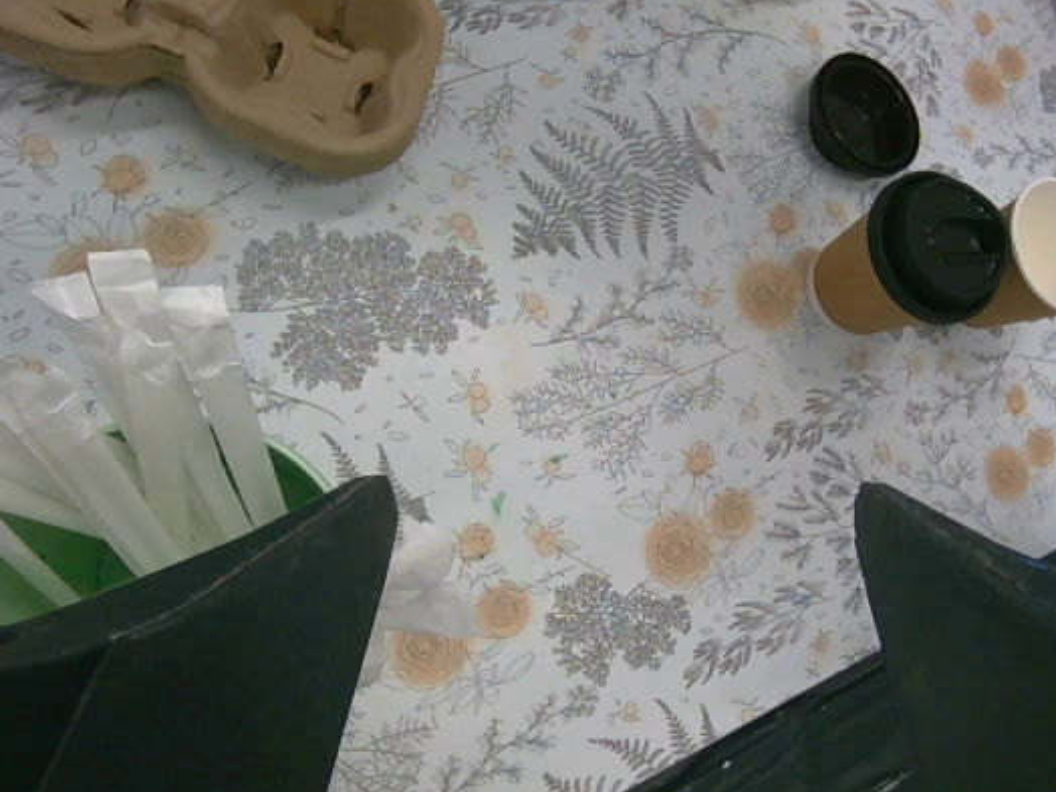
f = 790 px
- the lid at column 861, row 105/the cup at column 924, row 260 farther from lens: the lid
